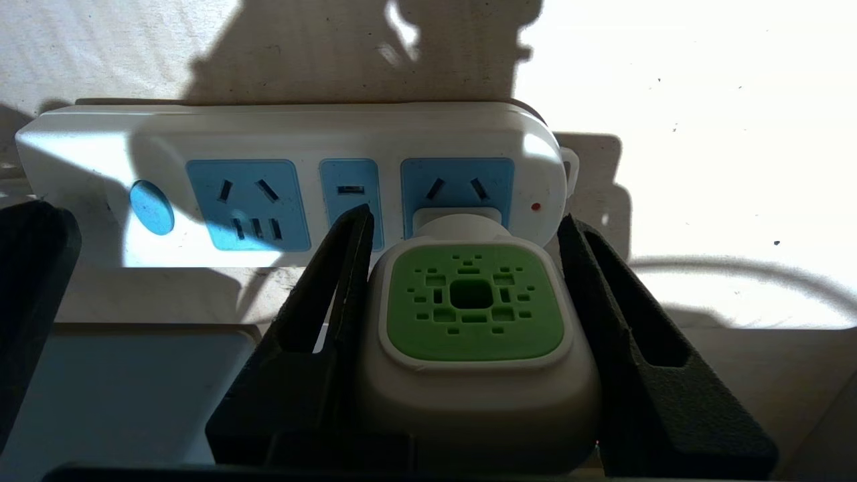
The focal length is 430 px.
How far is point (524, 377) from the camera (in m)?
0.075
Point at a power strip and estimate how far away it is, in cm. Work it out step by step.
Pixel: (197, 186)
Edges: (296, 106), (297, 265)
Span in pixels = sqrt((297 - 296)^2 + (265 - 106)^2) = 159 px
Physical span: about 6.0 cm
Distance from the camera = focal length * physical span / span in pixels = 430 * 6.0 / 159 = 16.2 cm
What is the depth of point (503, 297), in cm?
9.1
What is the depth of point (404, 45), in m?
0.155
